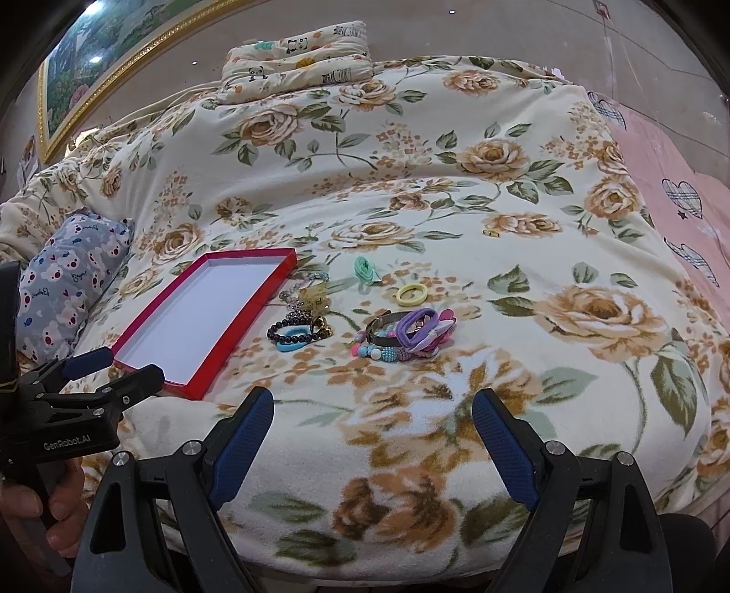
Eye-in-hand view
- Does the gap between the lens and the spot at [389, 149] exceed 0.9m? (yes/no)
= no
- closest to cam between the spot at [407, 499] and the spot at [396, 169]?
= spot at [407, 499]
- How much distance separates the camera from the spot at [398, 482] (m)? Leave out the unit.
= 0.160
